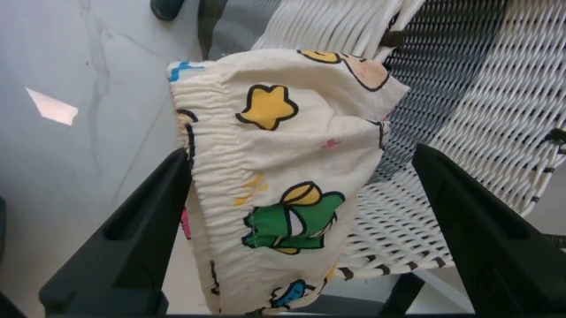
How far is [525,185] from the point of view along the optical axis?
12.87 inches
